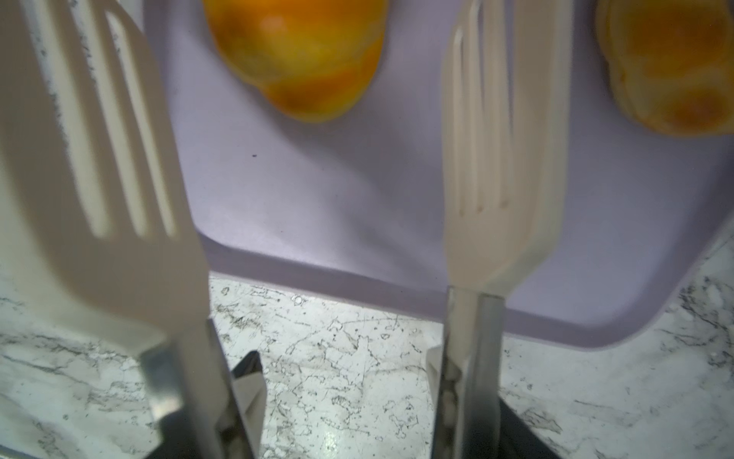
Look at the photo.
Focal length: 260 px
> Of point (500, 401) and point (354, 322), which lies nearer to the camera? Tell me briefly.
Should be point (500, 401).
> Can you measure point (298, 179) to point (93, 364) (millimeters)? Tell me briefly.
Just about 171 millimetres.
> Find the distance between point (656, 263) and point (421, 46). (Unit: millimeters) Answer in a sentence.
It's about 169 millimetres.
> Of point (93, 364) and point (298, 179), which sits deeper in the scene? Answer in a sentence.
Point (93, 364), it's more distant.
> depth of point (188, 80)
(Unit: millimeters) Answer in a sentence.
Its depth is about 107 millimetres.
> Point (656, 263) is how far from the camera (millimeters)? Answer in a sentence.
The depth is 141 millimetres.
